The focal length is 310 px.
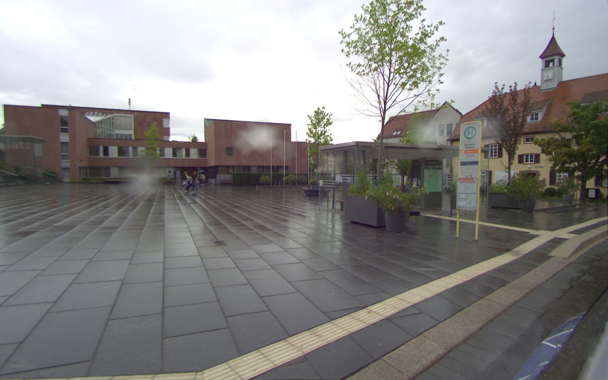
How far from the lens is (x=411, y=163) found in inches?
611

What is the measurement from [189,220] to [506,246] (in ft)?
28.3

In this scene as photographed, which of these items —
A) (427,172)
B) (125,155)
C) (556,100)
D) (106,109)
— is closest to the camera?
(427,172)

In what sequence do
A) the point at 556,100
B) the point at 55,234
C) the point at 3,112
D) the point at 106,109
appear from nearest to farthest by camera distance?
the point at 55,234
the point at 556,100
the point at 3,112
the point at 106,109

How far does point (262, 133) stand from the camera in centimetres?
4974

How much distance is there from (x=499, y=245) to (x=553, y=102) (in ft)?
119

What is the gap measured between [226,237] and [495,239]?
6659 millimetres

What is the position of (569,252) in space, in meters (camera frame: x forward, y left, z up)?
(6.73, -5.77, -1.37)

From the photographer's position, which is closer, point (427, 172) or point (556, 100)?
point (427, 172)

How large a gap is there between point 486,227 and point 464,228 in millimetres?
884

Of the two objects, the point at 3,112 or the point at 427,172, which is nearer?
the point at 427,172

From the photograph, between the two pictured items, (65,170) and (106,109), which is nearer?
(65,170)

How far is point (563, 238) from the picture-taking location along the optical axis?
7.93 metres

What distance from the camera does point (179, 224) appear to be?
913cm

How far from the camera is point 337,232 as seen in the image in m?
8.35

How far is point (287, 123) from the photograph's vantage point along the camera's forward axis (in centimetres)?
5136

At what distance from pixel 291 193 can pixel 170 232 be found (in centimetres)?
3857

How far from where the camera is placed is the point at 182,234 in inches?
299

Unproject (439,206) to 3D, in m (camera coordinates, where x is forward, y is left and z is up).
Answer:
(15.37, -6.84, -0.93)

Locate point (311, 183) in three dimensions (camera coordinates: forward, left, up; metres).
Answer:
(25.23, -0.91, 0.20)

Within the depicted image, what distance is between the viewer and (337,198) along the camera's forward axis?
1433 centimetres

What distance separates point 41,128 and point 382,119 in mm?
47576

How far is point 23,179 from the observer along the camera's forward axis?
102 feet
